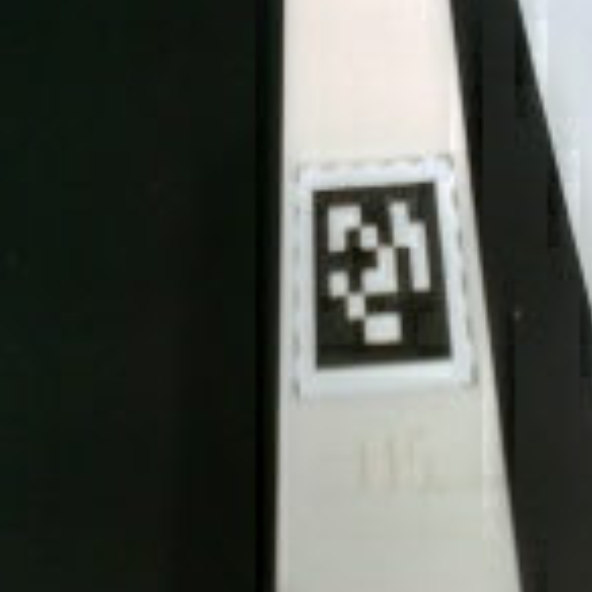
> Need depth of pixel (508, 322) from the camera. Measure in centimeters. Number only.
12.8
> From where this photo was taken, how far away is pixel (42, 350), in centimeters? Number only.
13.5
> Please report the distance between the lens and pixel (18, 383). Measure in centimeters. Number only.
13.3
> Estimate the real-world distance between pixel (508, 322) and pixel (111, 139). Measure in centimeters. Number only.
9.3
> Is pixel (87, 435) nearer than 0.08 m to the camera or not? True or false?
False
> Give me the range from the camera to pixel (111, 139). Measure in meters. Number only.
0.155
